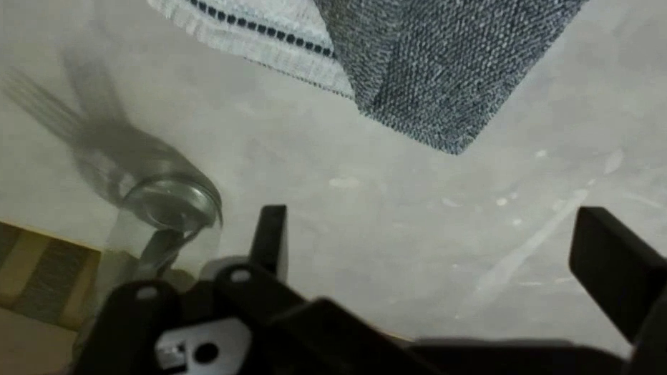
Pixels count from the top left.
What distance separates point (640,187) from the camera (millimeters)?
408 mm or so.
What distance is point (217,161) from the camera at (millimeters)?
Maybe 395 mm.
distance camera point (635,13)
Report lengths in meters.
Close to 0.308 m.
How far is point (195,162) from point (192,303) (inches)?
Roughly 11.6 in in a straight line.
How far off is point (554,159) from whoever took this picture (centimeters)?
Looks like 38.9 cm.
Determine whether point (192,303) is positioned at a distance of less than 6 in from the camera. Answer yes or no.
Yes.
